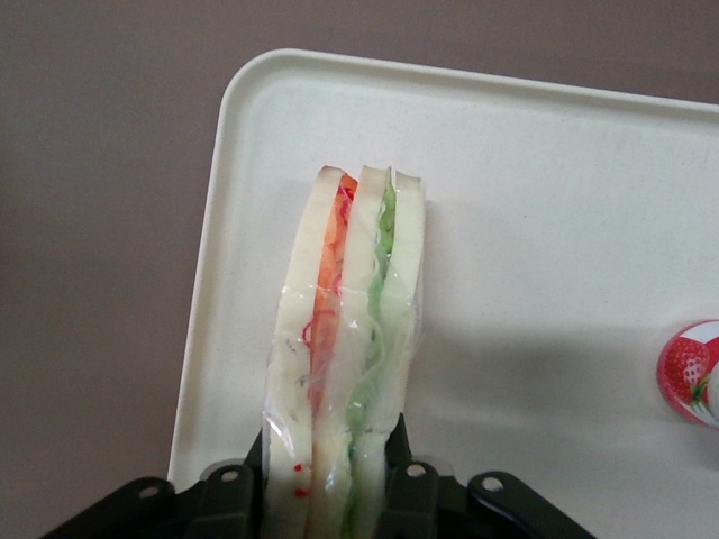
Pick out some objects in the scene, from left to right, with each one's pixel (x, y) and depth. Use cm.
- white tray: [572, 233]; 20.5 cm
- red strawberry container: [688, 371]; 18.3 cm

